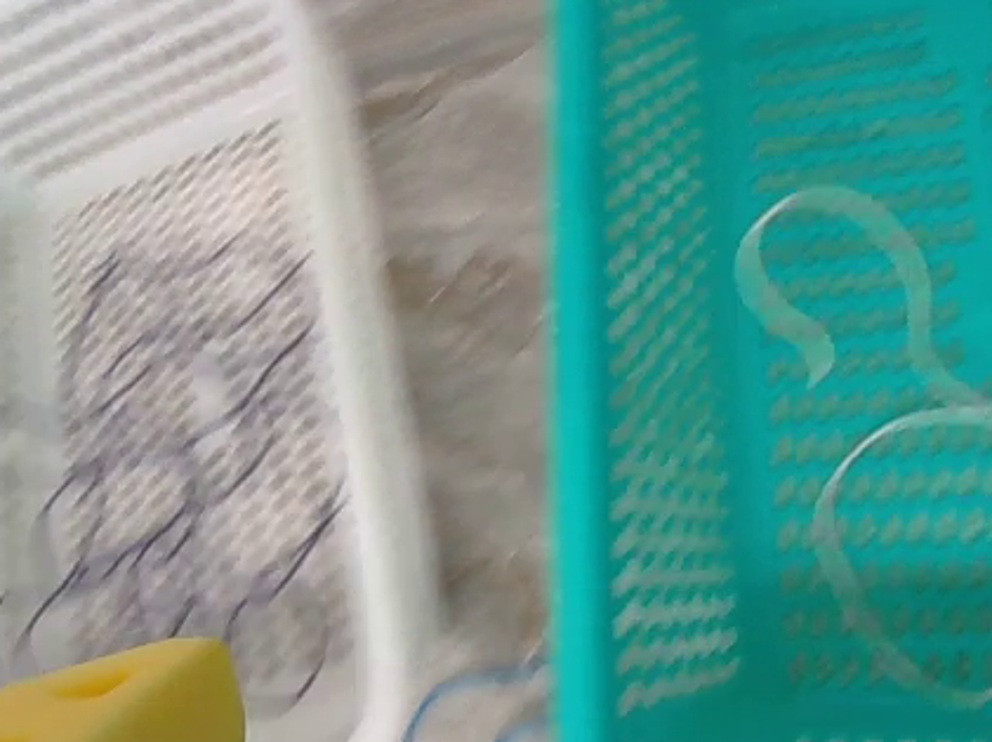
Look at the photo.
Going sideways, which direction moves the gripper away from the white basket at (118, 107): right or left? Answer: right
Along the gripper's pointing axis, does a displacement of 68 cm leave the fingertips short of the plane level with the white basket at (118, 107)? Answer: no
